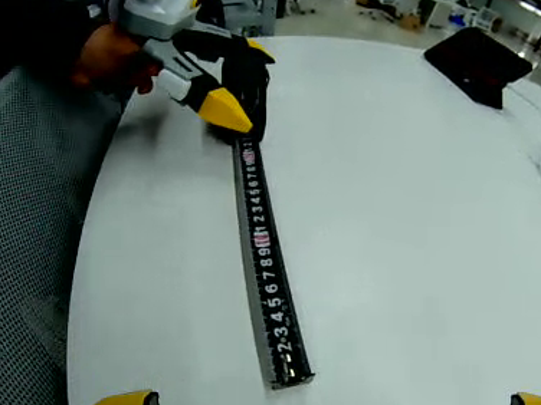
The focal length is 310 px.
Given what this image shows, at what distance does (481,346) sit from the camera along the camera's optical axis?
0.162 metres

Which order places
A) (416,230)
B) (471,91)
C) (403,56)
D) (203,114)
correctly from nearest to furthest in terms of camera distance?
1. (416,230)
2. (203,114)
3. (471,91)
4. (403,56)

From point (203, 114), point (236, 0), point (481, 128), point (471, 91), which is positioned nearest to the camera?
point (203, 114)

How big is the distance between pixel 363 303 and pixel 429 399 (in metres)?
0.081

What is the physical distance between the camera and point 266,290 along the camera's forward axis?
18.5cm

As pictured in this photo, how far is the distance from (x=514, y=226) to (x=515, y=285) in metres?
0.077

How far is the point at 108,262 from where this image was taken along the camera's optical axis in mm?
217

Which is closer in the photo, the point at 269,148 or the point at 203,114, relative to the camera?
the point at 203,114

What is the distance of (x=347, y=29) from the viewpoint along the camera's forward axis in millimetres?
2897

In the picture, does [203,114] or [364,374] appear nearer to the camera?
[364,374]

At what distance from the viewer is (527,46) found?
3185 mm

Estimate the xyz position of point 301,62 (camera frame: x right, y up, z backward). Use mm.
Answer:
(40, 232, -464)

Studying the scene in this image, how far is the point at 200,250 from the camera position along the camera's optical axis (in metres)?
0.223

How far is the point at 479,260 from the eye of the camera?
8.38 inches

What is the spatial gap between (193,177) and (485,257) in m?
0.274

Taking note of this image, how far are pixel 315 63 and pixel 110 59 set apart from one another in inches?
12.81

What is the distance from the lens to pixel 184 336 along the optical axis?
17.9 centimetres

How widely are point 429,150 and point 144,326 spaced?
1.086ft

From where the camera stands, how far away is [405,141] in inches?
12.64

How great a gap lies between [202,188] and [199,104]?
76 mm

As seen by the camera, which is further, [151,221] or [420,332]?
[151,221]

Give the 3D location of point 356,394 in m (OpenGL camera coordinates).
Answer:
(0.047, -0.114, -0.151)

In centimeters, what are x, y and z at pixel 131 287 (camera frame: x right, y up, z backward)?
(-10.5, -5.8, -20.3)
